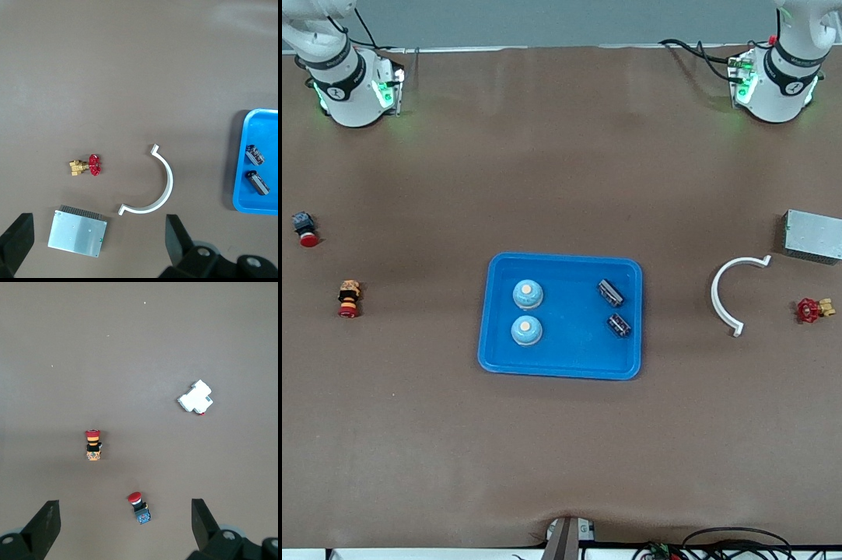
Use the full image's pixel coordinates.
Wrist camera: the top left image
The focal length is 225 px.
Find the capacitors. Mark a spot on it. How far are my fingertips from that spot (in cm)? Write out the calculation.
Where the fingertips would meet: pixel (99, 226), depth ≈ 16.4 cm
Capacitors: pixel (256, 155), depth ≈ 54.5 cm
Ahead = object depth − fingertip depth = 54.5 − 16.4 = 38.1 cm
Right of the fingertips ≈ 36.0 cm
Down from the fingertips ≈ -2.8 cm
Total distance = √(ahead² + right² + down²) = √(38.1² + 36.0² + (-2.8)²) = 52.5 cm
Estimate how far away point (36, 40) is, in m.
0.539
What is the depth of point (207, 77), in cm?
55.6
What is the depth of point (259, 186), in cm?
55.4
